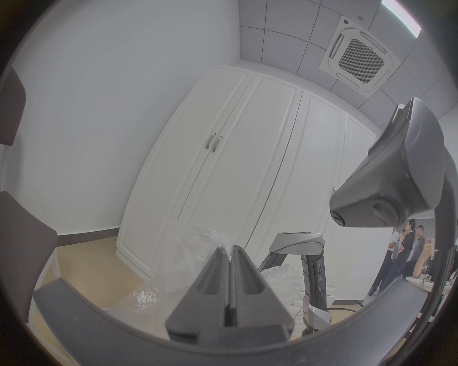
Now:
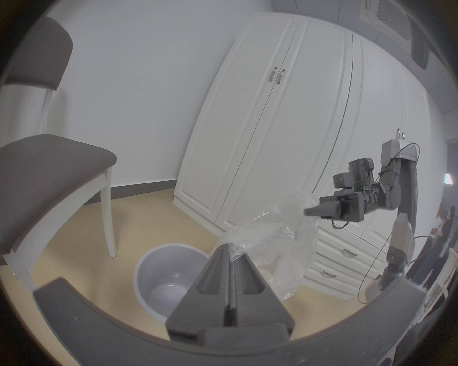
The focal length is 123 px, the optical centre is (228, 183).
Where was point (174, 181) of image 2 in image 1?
[117, 231]
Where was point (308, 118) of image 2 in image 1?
[236, 189]
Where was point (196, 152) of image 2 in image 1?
[135, 210]
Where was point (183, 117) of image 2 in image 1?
[127, 168]
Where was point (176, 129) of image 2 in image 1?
[120, 180]
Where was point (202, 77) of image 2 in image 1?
[151, 129]
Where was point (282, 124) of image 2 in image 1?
[212, 194]
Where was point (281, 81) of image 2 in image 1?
[217, 149]
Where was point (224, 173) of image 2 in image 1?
[159, 236]
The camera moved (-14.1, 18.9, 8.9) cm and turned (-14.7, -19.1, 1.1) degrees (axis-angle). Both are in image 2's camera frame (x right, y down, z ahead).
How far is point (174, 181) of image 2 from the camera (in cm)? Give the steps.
Match in image 1: (117, 231)
Lens distortion: too large to triangulate
Estimated depth ≈ 112.9 cm
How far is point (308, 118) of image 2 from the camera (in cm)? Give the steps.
Match in image 1: (236, 189)
Lens distortion: too large to triangulate
Estimated depth ≈ 50.2 cm
